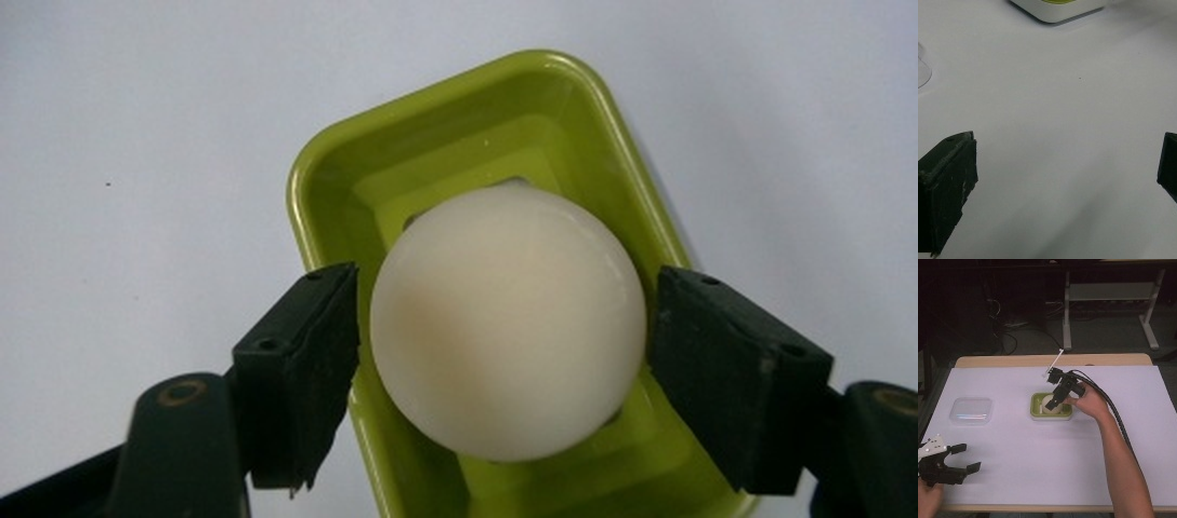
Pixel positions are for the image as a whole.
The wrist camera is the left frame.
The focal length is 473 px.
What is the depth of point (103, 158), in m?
0.18
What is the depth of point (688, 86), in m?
0.16
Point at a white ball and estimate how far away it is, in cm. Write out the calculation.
Position in the image: (509, 325)
Edges: (446, 201), (570, 445)
Apparent span = √((570 − 446)² + (445 − 201)²) = 274 px
Physical span ≈ 6.4 cm
Depth = focal length × physical span / apparent span = 473 × 6.4 / 274 = 11.0 cm
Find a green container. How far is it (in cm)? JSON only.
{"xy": [326, 171], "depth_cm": 13.4}
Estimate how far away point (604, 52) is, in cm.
16.3
